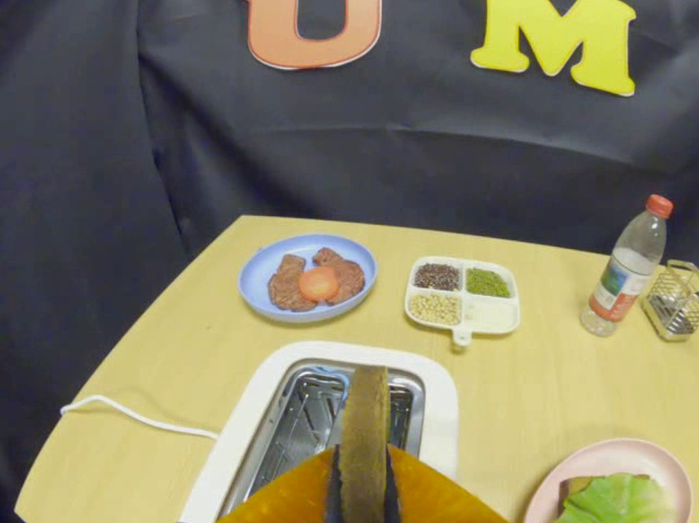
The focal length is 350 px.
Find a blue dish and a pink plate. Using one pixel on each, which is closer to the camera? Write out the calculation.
Blue dish: at (262, 263), depth ~ 52.7 cm
Pink plate: at (623, 455), depth ~ 26.1 cm
Depths: 26.1 < 52.7
Closer to the camera: pink plate
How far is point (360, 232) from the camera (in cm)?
63.7
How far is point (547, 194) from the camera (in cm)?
67.4
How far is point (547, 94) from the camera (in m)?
0.538
